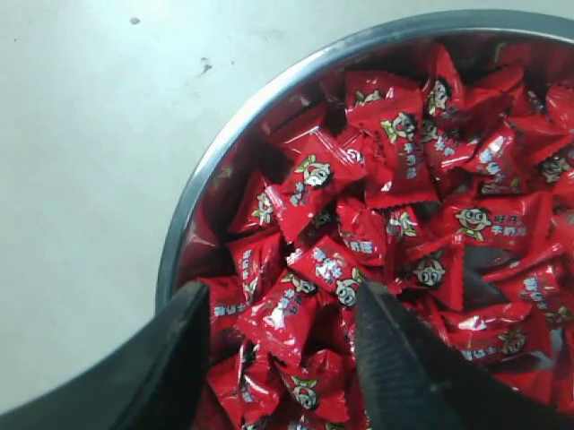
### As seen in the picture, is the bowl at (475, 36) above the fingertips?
yes

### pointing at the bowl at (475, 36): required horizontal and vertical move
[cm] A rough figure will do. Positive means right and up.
+7, +7

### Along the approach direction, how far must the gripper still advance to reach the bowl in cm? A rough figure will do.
7

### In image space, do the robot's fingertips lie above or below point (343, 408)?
above

